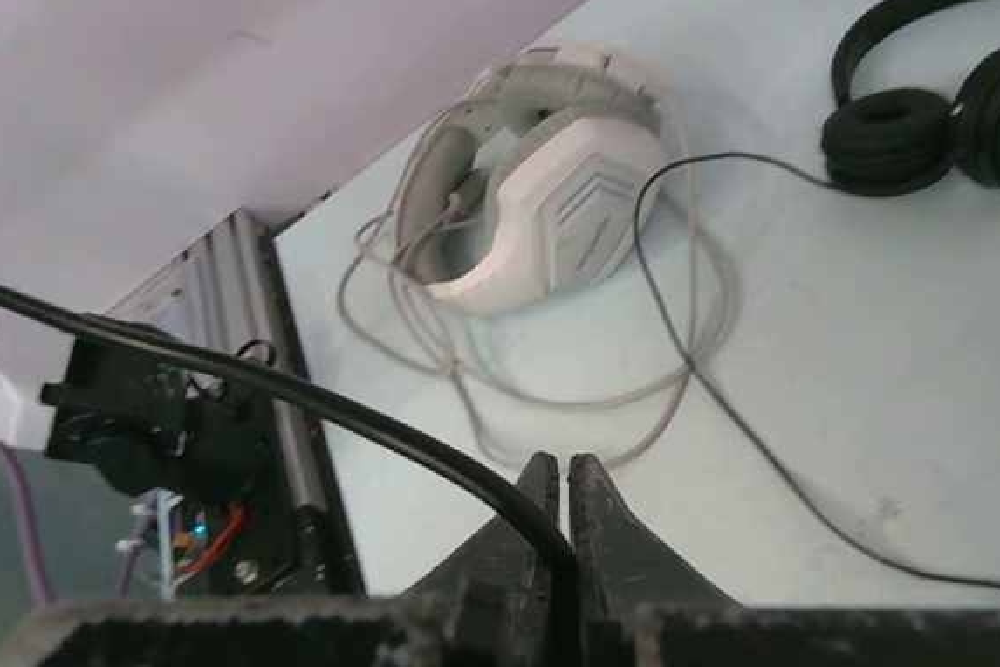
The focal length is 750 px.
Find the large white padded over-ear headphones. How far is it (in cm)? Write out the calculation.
Location: (575, 96)
Edges: (475, 313), (585, 43)
Apparent span = √((585 - 475)² + (313 - 43)²) = 292 px
Real span ≈ 17.7 cm
Distance from the camera = focal length · real span / apparent span = 750 · 17.7 / 292 = 45.5 cm
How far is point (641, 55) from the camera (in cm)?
57.6
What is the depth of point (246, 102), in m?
0.669
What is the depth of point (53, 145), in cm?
63.3
